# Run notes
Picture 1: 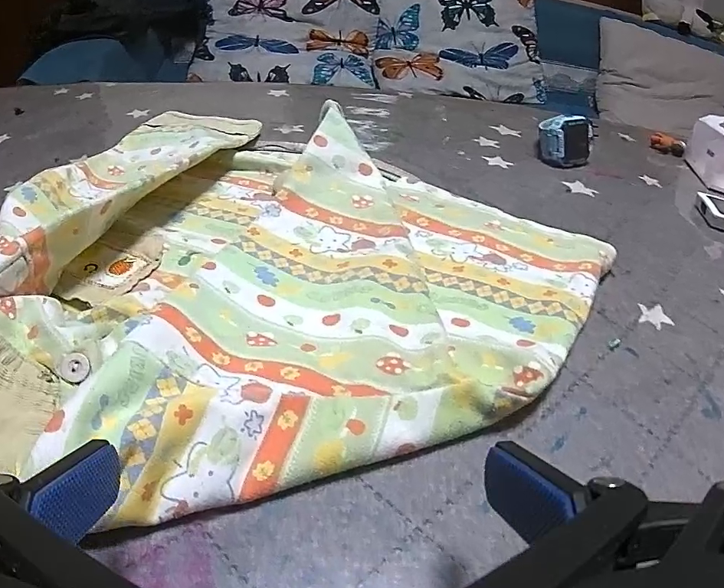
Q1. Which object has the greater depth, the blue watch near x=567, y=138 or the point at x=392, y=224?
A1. blue watch near x=567, y=138

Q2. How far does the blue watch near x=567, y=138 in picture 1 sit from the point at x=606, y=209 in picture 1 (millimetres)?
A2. 83

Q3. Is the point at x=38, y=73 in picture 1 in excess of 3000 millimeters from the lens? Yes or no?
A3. No.

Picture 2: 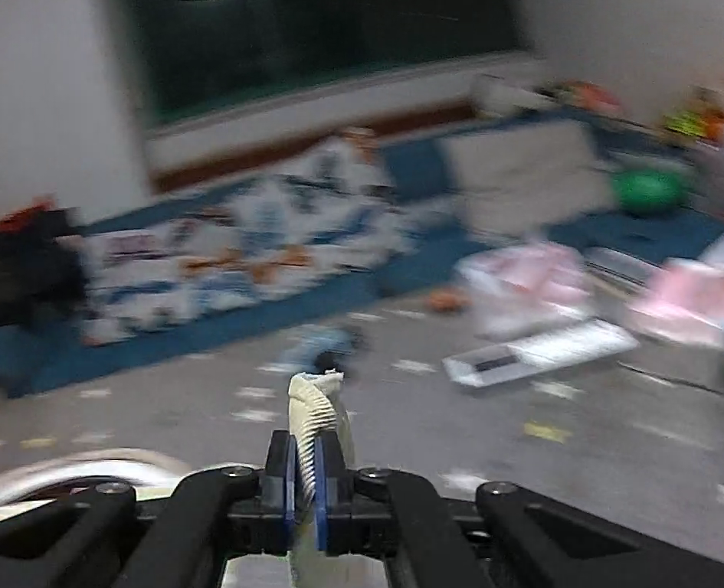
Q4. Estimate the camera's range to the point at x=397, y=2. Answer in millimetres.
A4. 2758

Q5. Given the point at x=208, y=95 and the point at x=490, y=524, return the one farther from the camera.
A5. point at x=208, y=95

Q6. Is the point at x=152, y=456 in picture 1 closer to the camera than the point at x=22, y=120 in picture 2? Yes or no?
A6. Yes.

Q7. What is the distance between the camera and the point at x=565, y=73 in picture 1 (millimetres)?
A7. 1897

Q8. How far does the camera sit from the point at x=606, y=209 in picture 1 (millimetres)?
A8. 412

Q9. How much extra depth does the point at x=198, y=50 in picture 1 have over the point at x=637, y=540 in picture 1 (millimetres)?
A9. 1640

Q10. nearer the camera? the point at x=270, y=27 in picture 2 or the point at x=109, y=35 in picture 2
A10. point at x=109, y=35 in picture 2

